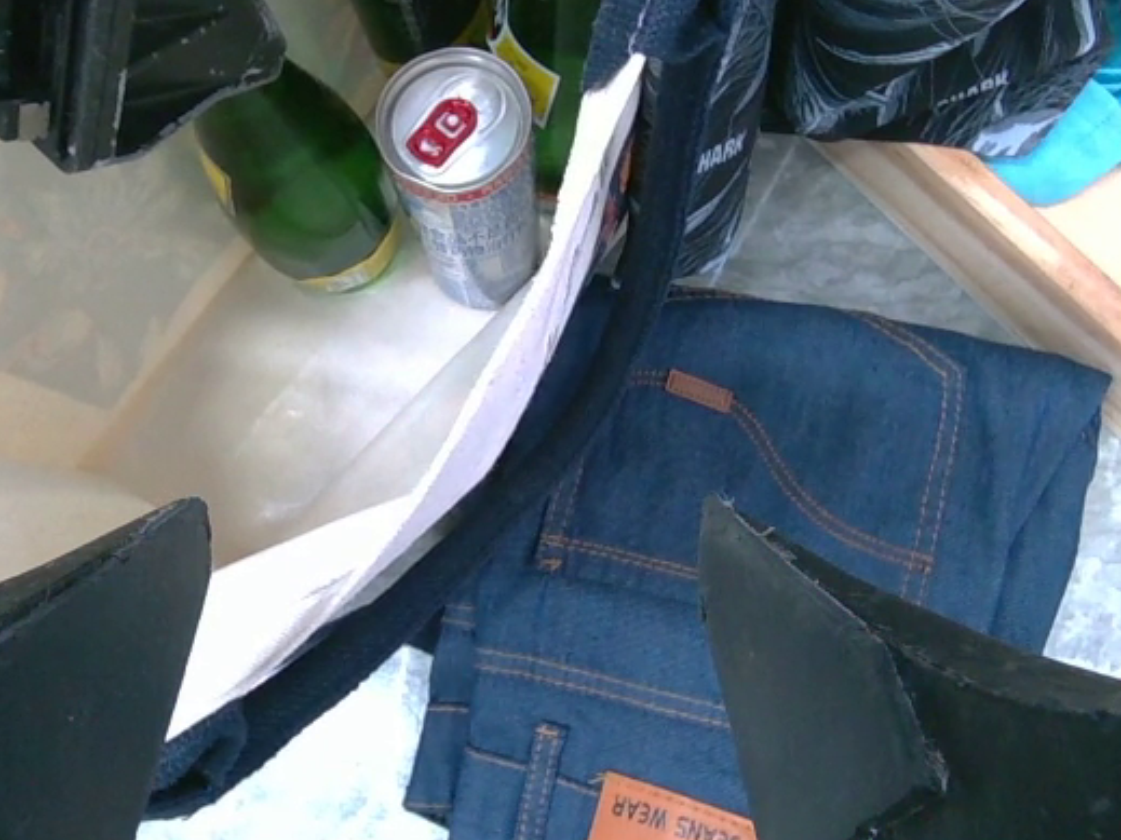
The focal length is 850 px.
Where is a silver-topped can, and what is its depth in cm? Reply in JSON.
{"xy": [454, 115], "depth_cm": 27.8}
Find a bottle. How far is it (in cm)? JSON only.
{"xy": [292, 158], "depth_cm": 30.1}
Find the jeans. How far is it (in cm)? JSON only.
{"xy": [925, 456], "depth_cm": 34.6}
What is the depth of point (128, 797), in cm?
11.6
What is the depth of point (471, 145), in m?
0.277
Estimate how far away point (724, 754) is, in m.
0.336
